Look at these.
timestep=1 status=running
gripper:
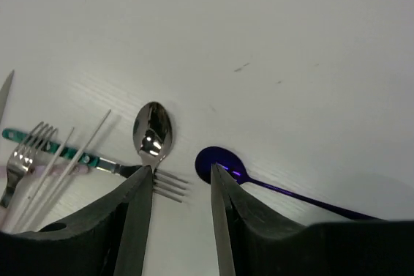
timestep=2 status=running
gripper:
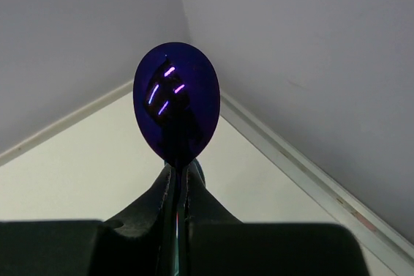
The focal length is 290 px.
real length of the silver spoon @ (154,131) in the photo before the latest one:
6.9 centimetres.
